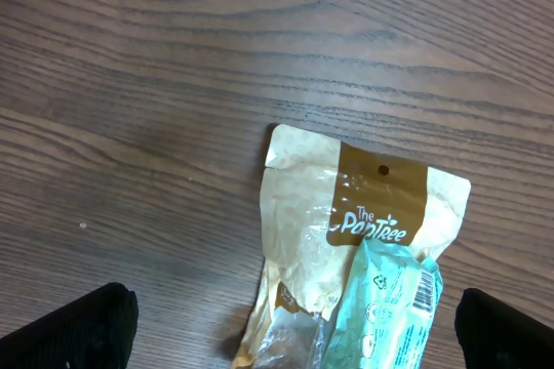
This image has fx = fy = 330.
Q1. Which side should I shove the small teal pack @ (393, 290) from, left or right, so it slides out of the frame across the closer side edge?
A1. left

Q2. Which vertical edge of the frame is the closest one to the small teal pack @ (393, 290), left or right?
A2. right

